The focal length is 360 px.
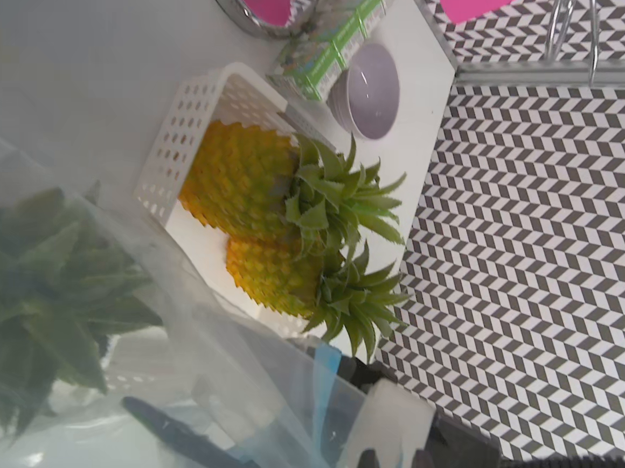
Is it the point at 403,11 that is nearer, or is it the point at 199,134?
the point at 199,134

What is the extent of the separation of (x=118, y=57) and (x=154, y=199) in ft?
0.379

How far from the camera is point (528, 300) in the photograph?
621 millimetres

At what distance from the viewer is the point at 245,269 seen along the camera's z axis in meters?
0.398

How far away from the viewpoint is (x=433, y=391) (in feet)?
2.433

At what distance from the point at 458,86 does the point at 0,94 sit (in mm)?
746

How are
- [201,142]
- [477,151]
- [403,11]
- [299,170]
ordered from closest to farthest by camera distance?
[299,170] < [201,142] < [403,11] < [477,151]

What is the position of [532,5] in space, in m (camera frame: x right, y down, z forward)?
(0.350, -0.342, 0.539)

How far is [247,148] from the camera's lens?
322mm

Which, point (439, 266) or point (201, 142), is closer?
point (201, 142)

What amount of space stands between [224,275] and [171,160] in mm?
156

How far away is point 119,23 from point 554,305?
706 mm

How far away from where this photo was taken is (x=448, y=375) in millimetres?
722

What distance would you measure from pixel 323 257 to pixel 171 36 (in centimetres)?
24.1

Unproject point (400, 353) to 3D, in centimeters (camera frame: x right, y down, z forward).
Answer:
(20.9, 26.3, 80.9)

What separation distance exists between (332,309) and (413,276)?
1.649 ft

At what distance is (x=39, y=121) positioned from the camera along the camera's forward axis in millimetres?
318

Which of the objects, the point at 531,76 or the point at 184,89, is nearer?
the point at 184,89

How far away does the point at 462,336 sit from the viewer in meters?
0.707

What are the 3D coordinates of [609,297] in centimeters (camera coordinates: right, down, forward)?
(49.6, 9.9, 53.2)

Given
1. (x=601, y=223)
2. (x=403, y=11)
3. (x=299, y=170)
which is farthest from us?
(x=403, y=11)

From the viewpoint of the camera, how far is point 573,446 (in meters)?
0.549

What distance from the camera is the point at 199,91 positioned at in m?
0.350
